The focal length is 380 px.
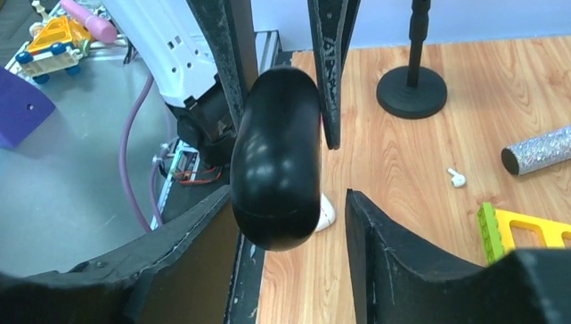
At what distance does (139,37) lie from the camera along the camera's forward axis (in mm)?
403

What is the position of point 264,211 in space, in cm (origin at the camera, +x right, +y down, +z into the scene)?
(-0.5, 1.2, 9.7)

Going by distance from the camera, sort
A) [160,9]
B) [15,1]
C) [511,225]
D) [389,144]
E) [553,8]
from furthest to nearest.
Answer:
[15,1], [553,8], [389,144], [511,225], [160,9]

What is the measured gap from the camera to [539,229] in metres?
0.429

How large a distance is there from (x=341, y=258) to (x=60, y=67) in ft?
2.188

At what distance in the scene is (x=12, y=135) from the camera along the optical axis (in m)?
0.671

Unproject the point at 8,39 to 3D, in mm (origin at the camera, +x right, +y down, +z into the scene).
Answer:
(-1770, -783, 2504)

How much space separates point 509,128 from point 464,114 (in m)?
0.064

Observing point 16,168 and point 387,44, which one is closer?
point 16,168

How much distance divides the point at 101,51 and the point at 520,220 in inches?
32.58

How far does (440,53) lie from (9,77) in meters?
0.730

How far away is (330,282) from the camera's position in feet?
1.482

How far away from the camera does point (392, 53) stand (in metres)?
0.668

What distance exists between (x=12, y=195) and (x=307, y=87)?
66.2 cm

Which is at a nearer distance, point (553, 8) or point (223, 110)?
point (223, 110)

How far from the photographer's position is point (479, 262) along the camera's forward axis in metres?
0.432

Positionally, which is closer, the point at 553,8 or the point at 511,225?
the point at 511,225

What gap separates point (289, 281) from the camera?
46.1 centimetres

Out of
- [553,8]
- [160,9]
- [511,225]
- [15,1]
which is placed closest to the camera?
[160,9]

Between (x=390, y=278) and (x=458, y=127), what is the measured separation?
54.3cm

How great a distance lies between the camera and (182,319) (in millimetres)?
82

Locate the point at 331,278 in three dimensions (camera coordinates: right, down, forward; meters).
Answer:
(0.056, 0.137, 0.454)

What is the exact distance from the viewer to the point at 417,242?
3.60 inches
